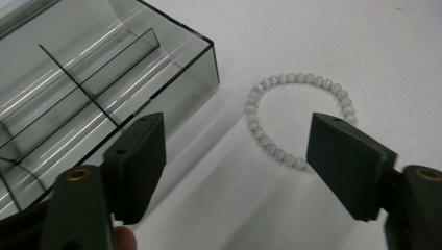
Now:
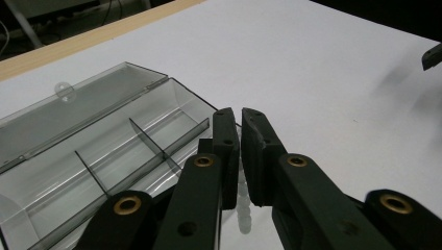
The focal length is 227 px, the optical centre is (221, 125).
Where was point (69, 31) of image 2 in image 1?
out of view
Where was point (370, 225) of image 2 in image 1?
on the gripper
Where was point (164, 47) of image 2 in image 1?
out of view
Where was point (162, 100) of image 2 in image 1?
[90, 14]
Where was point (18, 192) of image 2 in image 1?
out of view
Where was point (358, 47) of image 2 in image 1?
out of view
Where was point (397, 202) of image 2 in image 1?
on the gripper
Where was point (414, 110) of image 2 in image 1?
out of view
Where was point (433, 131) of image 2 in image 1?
out of view
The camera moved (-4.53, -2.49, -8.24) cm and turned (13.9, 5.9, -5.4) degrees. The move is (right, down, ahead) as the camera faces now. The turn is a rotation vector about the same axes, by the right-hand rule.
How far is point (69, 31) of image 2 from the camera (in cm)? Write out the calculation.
Match in image 1: out of view, so can't triangulate
Depth by eye ≈ 166.1 cm
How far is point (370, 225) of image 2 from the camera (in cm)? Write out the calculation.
Match in image 1: it moves with the camera, so can't triangulate
Depth by eye ≈ 4.9 cm
